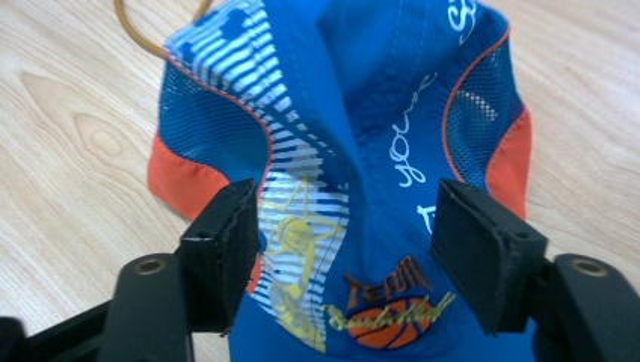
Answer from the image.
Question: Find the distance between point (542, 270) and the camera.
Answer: 6.9 cm

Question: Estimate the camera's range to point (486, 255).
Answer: 7.4 cm

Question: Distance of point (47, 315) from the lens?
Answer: 17.2 cm

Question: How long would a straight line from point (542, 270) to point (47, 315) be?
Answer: 22.3 cm

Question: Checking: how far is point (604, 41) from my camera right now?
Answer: 22.0 cm

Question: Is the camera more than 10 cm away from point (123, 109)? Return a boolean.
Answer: true

